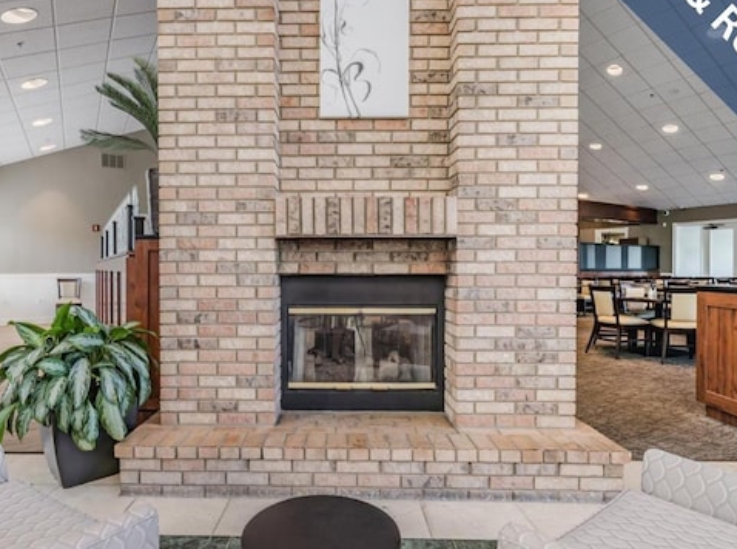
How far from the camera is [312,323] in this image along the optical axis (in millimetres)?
2759

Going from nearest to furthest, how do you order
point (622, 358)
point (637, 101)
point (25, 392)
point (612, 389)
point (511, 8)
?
point (25, 392) < point (511, 8) < point (612, 389) < point (622, 358) < point (637, 101)

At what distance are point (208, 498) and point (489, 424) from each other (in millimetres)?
1345

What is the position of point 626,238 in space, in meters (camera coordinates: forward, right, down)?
(14.44, 6.89, -0.97)

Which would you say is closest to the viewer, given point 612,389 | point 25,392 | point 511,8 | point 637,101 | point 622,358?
point 25,392

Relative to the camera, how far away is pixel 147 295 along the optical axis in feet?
9.33

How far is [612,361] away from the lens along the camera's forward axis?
568 cm

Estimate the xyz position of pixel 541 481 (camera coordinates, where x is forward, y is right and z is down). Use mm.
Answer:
(2327, 754, 910)

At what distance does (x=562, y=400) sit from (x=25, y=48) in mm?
5447

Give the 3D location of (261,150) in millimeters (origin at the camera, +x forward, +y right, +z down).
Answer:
(2473, -522, -600)

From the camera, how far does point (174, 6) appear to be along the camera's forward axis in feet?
8.04

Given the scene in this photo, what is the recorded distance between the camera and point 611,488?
234cm

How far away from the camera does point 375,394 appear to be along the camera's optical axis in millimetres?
2765

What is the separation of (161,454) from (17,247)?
835 cm

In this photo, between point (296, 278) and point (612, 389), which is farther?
point (612, 389)

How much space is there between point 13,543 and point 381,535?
852mm

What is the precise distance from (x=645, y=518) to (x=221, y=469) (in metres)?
1.64

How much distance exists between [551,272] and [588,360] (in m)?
3.67

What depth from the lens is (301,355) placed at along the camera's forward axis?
9.08 feet

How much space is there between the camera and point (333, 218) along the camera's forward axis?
248 centimetres

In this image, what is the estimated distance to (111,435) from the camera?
7.33ft

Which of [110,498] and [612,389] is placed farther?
[612,389]

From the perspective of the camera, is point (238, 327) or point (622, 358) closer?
point (238, 327)
